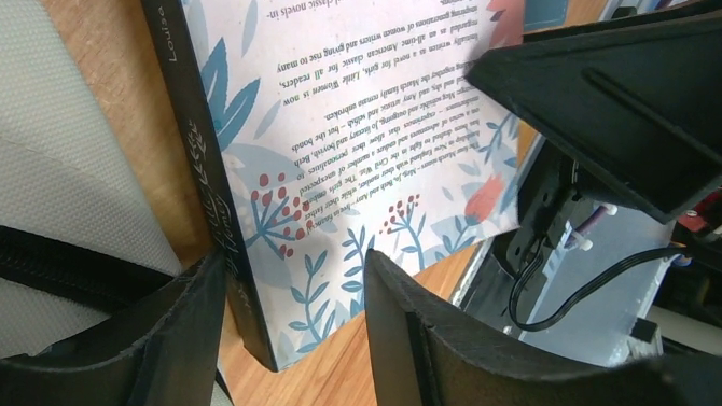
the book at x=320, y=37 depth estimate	130mm
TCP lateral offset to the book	Right 7mm
